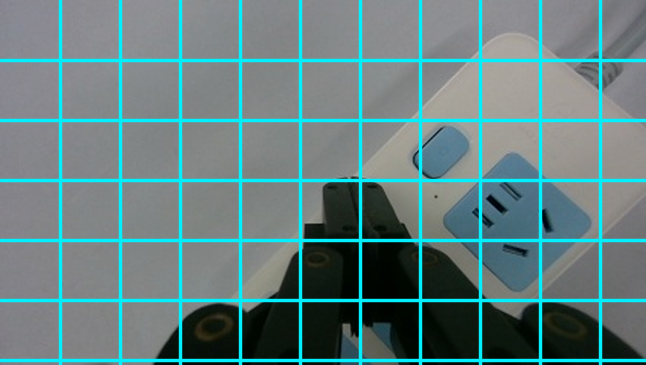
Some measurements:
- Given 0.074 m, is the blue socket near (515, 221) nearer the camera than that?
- No
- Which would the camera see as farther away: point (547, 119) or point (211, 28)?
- Point (211, 28)
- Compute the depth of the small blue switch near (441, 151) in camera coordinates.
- ~0.112 m
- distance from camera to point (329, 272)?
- ~0.066 m
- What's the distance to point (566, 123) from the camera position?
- ~0.108 m
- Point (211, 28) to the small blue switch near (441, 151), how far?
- ~0.126 m
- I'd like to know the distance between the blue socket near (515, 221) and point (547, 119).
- ~0.036 m
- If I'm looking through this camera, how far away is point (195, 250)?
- ~0.154 m
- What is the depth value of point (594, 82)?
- ~0.116 m
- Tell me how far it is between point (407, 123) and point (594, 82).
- ~0.068 m
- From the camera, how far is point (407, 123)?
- ~0.116 m
